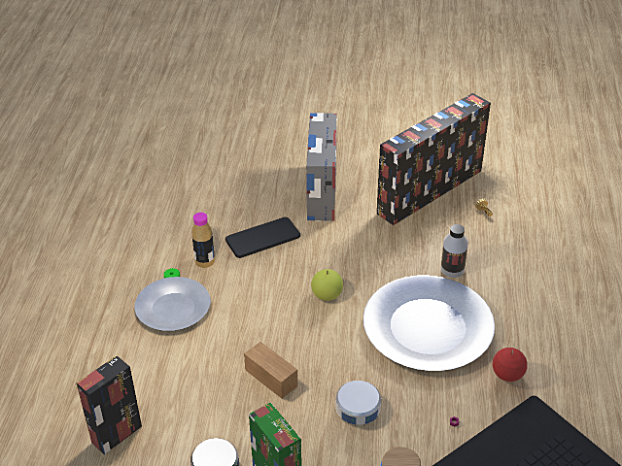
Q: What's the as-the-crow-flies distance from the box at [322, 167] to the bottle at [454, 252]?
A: Looks like 0.35 m.
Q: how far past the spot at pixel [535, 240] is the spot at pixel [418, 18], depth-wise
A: Looks like 0.76 m.
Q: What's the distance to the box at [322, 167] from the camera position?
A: Its depth is about 2.15 m.
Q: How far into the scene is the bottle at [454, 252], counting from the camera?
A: The depth is 2.06 m.
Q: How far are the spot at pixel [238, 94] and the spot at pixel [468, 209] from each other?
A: Just about 0.75 m.
